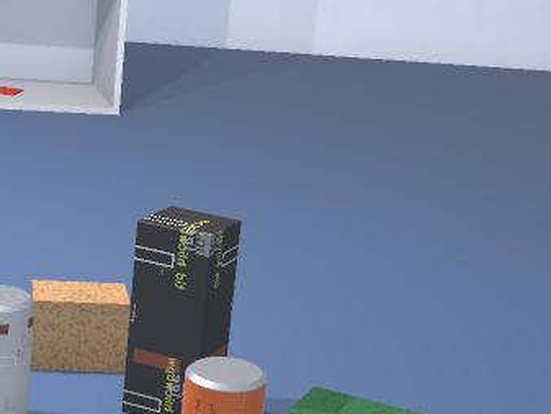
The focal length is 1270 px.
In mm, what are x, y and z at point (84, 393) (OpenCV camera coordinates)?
(-188, 183, 1249)

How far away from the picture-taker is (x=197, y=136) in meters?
2.501

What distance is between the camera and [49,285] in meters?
1.318

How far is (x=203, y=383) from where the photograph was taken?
39.31 inches

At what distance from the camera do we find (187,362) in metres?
1.178

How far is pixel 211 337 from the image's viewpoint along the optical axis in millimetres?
1193

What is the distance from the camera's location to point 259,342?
1437mm

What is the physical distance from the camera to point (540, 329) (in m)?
1.588

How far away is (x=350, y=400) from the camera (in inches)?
47.69

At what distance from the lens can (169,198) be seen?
2.013m
